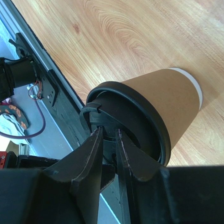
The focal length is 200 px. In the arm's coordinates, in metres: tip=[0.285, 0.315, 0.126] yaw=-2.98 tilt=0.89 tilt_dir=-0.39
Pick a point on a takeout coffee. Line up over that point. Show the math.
Takeout coffee: pixel (163, 98)
Spot straight below the gripper: (188, 91)
Error right in the image ≈ 0.009 m (as if seen from straight overhead; perspective puts the point's pixel left of the landing spot)
Error up in the image ≈ 0.014 m (as if seen from straight overhead; perspective puts the point's pixel below the landing spot)
Image right, in the arm's axes = (cos(yaw), sin(yaw)) = (cos(-2.98), sin(-2.98)) = (-0.987, -0.161)
Image up, in the arm's axes = (-sin(yaw), cos(yaw)) = (0.161, -0.987)
Move = error right × image right + error up × image up = 0.009 × (-0.987, -0.161) + 0.014 × (0.161, -0.987) = (-0.007, -0.015) m
Target = tip + move = (0.285, 0.315) + (-0.007, -0.015) = (0.278, 0.300) m
Length of the move = √((-0.007)² + (-0.015)²) = 0.017 m
Already lined up (within 0.02 m)? 0.017 < 0.02, so yes
